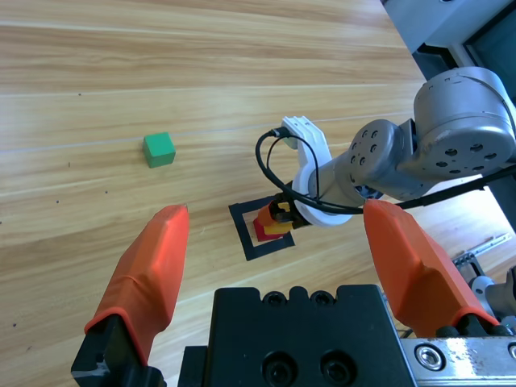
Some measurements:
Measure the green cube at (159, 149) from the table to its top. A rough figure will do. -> 4 cm
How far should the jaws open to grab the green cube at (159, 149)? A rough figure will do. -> 5 cm
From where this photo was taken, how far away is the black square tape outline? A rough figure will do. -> 57 cm
